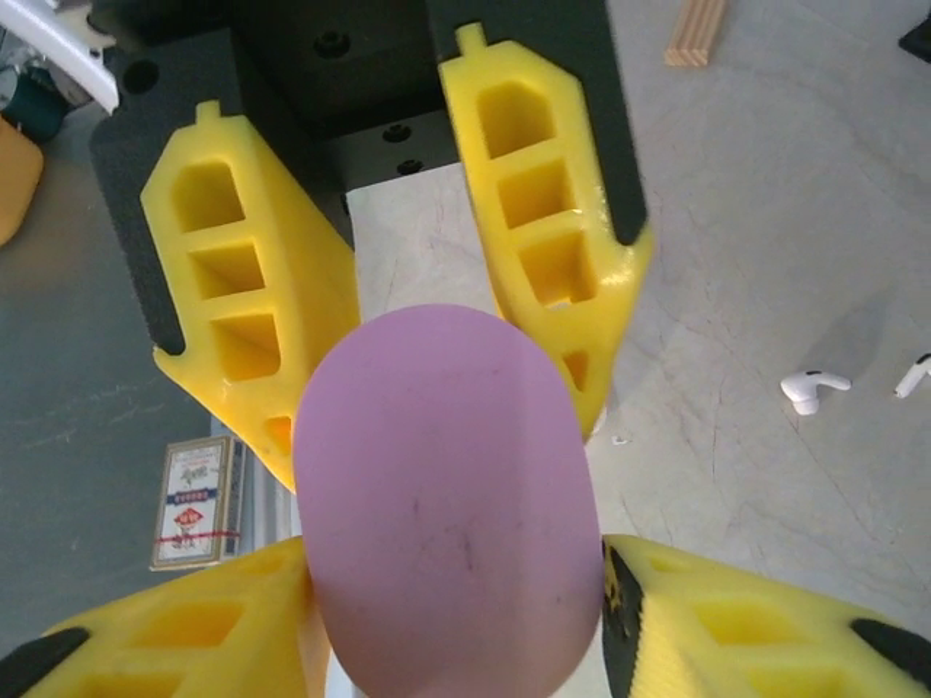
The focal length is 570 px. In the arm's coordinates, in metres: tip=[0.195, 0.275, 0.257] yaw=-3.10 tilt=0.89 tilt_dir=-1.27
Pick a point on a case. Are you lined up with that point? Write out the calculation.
Case: pixel (451, 524)
Spot straight below the gripper: (467, 566)
Offset right in the picture ~ 0.004 m
Offset up in the picture ~ 0.005 m
Picture right, in the arm's axes = (cos(yaw), sin(yaw)) = (cos(-3.10), sin(-3.10)) = (-0.999, -0.042)
Picture up, in the arm's axes = (-sin(yaw), cos(yaw)) = (0.042, -0.999)
Move = offset right * picture right + offset up * picture up = 0.004 * (-0.999, -0.042) + 0.005 * (0.042, -0.999) = (-0.004, -0.005) m
Goal = tip + move = (0.195, 0.275) + (-0.004, -0.005) = (0.191, 0.270) m
Length of the move = sqrt((-0.004)**2 + (-0.005)**2) = 0.006 m
Lined up (within 0.02 m)? 0.006 < 0.02, so yes
